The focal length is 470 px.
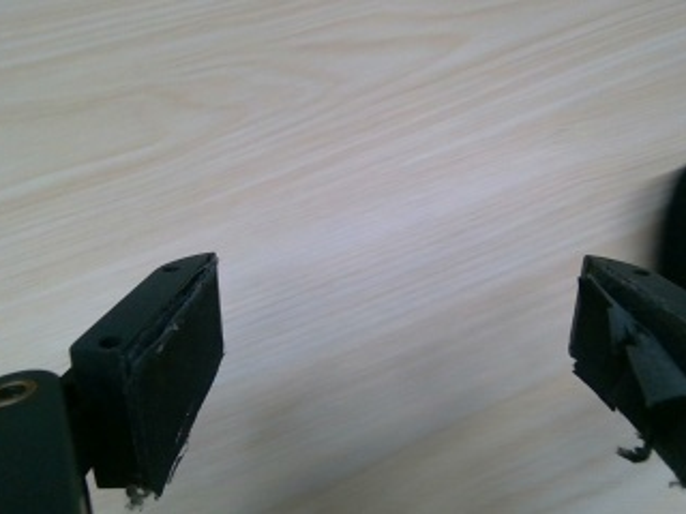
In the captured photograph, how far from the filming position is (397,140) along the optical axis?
166 mm

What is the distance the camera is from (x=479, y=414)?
12.0cm

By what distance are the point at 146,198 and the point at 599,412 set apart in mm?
149

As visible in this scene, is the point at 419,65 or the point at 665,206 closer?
the point at 665,206

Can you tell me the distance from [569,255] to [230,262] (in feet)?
0.346

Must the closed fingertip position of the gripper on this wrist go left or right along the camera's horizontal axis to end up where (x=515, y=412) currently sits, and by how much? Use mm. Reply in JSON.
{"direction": "right", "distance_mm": 32}

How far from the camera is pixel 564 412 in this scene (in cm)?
12.0

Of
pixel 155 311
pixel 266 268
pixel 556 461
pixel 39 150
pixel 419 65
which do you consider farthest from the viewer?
pixel 419 65

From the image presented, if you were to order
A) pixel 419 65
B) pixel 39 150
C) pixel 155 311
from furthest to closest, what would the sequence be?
pixel 419 65 → pixel 39 150 → pixel 155 311

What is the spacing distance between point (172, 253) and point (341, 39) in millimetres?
114

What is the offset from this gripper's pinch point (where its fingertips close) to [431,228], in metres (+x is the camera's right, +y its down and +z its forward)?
(0.015, -0.016, 0.037)

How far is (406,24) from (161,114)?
108 mm

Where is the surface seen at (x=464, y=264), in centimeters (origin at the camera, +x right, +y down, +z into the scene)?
(3.7, 0.2, 14.2)

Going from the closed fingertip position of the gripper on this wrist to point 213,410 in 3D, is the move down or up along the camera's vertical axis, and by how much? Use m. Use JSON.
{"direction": "down", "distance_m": 0.034}

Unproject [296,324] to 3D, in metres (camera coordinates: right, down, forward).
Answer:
(-0.013, 0.019, 0.134)

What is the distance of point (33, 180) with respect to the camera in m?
0.158

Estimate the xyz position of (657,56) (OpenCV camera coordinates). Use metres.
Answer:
(0.130, -0.083, 0.188)

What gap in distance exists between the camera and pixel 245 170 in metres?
0.160

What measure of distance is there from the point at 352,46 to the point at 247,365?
13.5cm

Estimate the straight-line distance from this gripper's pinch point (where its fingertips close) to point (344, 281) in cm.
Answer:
3.1

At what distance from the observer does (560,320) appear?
0.133 meters

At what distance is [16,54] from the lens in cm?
18.7

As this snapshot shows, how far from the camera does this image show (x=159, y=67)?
0.604ft

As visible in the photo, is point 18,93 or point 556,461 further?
point 18,93

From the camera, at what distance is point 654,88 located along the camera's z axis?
0.586 ft

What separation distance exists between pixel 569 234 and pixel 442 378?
6.5 cm

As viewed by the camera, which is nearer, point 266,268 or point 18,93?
point 266,268
